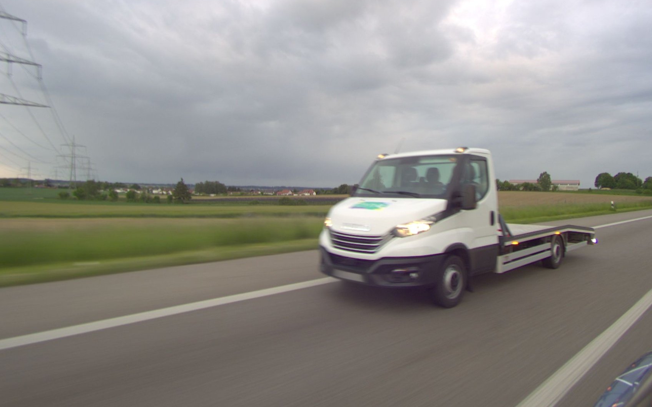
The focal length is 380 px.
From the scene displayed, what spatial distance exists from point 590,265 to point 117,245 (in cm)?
1049

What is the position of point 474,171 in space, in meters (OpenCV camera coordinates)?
(2.12, -0.44, 5.47)

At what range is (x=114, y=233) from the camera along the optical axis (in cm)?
1112

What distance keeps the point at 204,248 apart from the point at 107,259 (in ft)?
7.79

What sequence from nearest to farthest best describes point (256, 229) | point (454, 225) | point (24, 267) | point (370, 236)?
point (454, 225), point (370, 236), point (24, 267), point (256, 229)

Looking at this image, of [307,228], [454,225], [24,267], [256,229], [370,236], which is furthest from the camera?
[307,228]

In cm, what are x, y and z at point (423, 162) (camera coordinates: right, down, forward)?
(158, -64, 619)

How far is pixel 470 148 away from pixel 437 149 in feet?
1.64

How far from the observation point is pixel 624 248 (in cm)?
1062

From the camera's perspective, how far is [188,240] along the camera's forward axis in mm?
10189

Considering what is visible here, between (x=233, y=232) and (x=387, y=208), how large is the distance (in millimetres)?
6913

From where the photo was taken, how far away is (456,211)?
16.9 ft

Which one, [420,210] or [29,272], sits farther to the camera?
[29,272]

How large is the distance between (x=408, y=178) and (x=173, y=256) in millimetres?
5364

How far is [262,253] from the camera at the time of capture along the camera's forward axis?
30.9ft

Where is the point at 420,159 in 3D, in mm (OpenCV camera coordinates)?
(1590, -710, 6395)

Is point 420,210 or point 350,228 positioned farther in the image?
point 350,228

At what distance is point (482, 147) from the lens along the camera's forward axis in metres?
6.16

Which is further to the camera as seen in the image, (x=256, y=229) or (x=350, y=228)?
(x=256, y=229)

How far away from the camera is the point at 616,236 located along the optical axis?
13471 millimetres

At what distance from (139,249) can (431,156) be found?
730 cm

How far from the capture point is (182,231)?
1275 centimetres

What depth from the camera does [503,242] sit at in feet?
19.7
